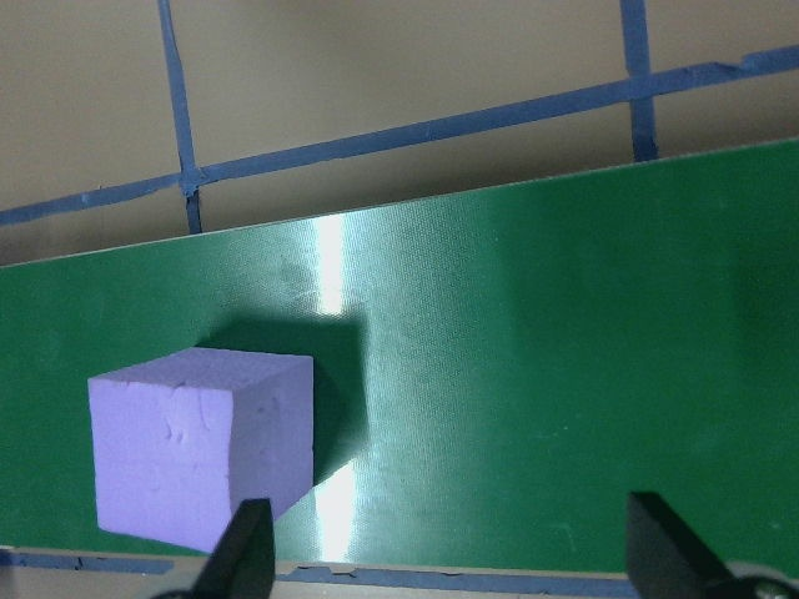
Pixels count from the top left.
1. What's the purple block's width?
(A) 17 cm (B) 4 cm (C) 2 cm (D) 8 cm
D
